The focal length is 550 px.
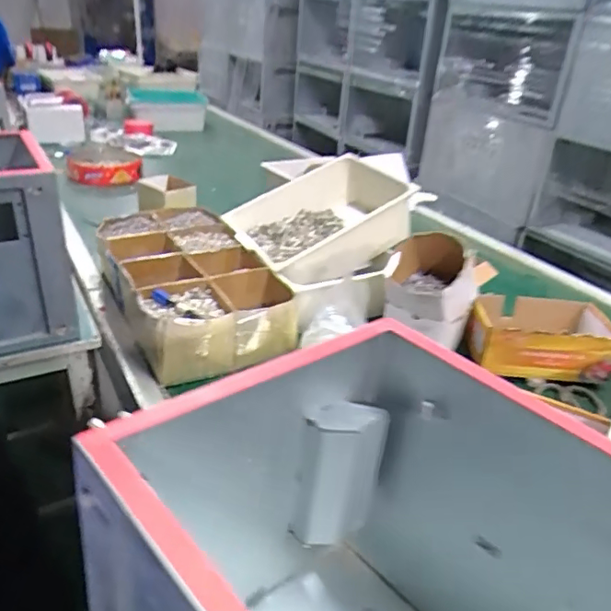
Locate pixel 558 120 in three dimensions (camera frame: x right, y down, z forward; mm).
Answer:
(756, -555, 1655)

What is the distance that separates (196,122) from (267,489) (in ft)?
6.981

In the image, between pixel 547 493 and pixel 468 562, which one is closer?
pixel 547 493

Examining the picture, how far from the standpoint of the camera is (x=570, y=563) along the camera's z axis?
462 millimetres

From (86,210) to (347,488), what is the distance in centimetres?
127.7

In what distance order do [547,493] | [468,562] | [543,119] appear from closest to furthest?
[547,493] → [468,562] → [543,119]

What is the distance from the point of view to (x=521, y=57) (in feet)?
6.541

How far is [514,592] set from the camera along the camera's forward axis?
49.9cm

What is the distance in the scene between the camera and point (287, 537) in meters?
0.586

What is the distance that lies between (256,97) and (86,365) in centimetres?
210.0

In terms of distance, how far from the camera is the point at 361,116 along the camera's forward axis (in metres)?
2.246

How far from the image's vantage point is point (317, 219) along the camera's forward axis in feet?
4.082

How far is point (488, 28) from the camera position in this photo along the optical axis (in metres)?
1.840

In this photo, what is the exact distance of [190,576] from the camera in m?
0.273

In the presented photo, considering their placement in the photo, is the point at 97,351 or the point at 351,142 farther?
the point at 351,142

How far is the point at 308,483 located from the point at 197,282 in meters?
0.516

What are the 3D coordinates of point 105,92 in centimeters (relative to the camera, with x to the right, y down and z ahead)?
(-94.9, -101.0, 262.3)

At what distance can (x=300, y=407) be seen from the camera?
1.672 ft

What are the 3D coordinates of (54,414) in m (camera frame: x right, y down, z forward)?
(-0.687, 0.299, 1.514)

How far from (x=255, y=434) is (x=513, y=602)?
27.9cm

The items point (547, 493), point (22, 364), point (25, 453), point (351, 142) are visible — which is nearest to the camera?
point (547, 493)

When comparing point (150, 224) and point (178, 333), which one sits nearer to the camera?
point (178, 333)

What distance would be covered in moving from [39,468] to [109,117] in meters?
1.502
